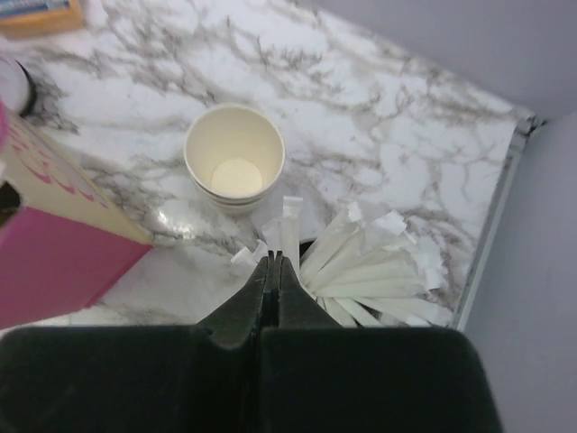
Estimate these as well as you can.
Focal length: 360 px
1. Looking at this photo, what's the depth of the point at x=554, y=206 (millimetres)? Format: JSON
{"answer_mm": 468}
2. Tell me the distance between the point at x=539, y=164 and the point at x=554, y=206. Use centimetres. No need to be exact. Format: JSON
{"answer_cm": 10}
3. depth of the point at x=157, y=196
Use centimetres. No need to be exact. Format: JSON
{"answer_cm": 46}
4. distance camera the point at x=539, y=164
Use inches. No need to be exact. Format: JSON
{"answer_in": 21}
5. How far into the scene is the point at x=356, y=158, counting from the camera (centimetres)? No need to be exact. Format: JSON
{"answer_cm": 50}
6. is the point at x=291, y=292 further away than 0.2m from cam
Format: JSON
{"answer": false}
